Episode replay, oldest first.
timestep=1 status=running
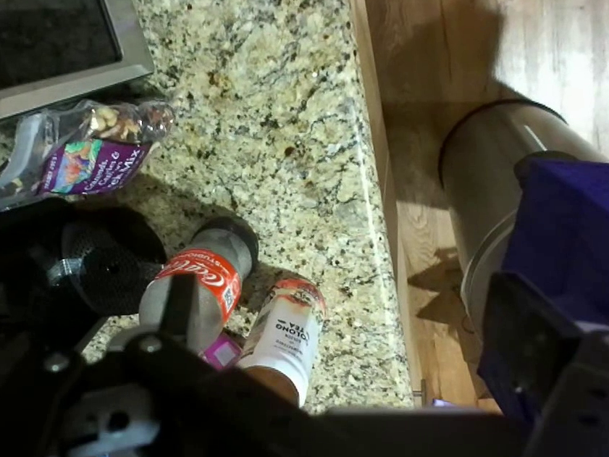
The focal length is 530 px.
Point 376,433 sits 9 centimetres from the camera.
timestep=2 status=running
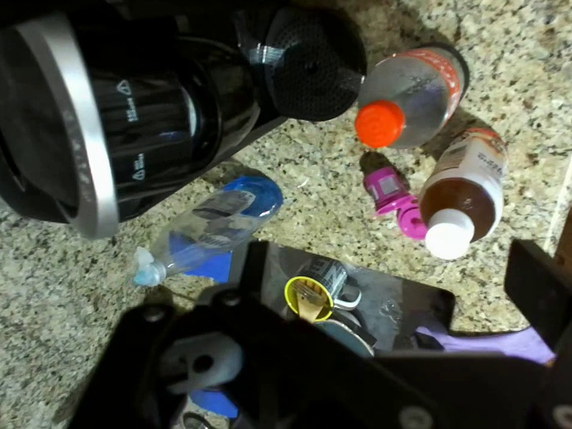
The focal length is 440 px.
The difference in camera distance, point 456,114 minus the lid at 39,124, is 21 centimetres.
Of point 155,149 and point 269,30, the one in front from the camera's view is point 155,149.
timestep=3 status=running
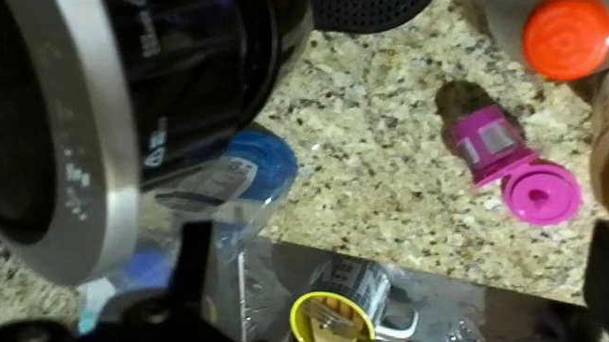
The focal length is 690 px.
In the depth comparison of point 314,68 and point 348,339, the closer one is point 314,68.
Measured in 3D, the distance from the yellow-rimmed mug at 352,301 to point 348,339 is 5 centimetres.
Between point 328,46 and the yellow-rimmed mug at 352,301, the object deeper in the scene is the yellow-rimmed mug at 352,301.
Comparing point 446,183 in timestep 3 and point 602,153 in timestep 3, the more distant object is point 446,183 in timestep 3.
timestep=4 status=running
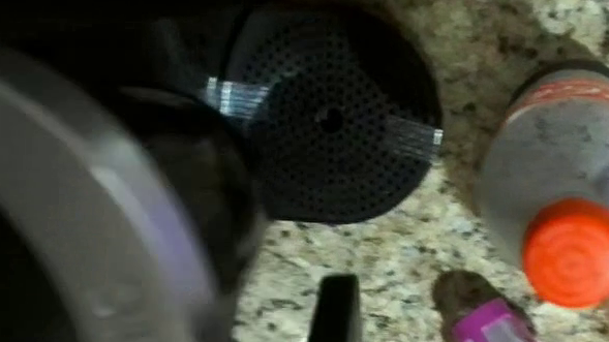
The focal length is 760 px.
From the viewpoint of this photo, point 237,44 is 43 centimetres away.
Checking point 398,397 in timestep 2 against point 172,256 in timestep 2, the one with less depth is point 398,397 in timestep 2.
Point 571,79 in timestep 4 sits 32 centimetres from the camera.
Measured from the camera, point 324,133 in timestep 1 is 51 centimetres away.
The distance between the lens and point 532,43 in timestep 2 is 41 centimetres.
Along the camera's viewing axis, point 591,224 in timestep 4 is 21 centimetres out.
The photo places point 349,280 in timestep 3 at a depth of 75 centimetres.
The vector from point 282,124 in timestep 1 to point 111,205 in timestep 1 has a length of 22 centimetres.
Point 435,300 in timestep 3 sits 78 centimetres from the camera.
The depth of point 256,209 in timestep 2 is 57 centimetres.
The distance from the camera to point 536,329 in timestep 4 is 45 centimetres.
